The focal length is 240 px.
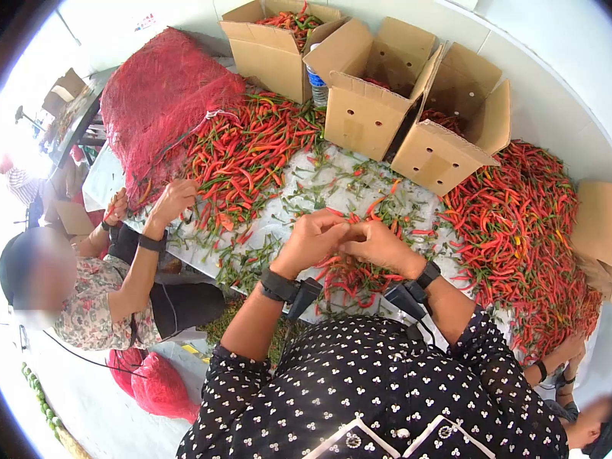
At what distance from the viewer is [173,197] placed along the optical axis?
17.93 inches

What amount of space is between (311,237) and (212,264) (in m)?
0.279

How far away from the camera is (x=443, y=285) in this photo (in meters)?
0.290

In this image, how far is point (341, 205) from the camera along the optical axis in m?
0.513

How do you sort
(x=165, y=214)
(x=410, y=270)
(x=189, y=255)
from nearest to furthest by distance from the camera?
1. (x=410, y=270)
2. (x=165, y=214)
3. (x=189, y=255)

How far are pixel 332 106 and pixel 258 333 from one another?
0.426m

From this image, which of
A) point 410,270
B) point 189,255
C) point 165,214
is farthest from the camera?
point 189,255

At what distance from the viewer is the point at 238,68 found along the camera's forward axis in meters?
0.566

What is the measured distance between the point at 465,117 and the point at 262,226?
60.1 cm

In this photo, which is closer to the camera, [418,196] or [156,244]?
[156,244]

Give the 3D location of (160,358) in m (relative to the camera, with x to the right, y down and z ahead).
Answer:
(-0.870, 0.719, 1.015)

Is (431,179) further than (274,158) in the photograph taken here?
No

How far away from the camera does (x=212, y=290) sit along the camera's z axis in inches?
32.65

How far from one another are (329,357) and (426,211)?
419 mm

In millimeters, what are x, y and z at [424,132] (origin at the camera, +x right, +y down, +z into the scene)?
(200, -172, 343)

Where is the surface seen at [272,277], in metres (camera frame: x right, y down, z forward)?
(-0.049, 0.067, 0.328)

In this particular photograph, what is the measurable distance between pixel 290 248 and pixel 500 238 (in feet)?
1.545

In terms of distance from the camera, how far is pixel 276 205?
1.714 feet

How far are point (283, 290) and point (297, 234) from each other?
84 mm

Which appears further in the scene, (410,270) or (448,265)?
(448,265)

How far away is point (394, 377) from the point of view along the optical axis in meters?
0.184

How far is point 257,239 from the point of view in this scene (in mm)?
505

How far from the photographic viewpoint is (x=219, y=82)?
1.765 ft
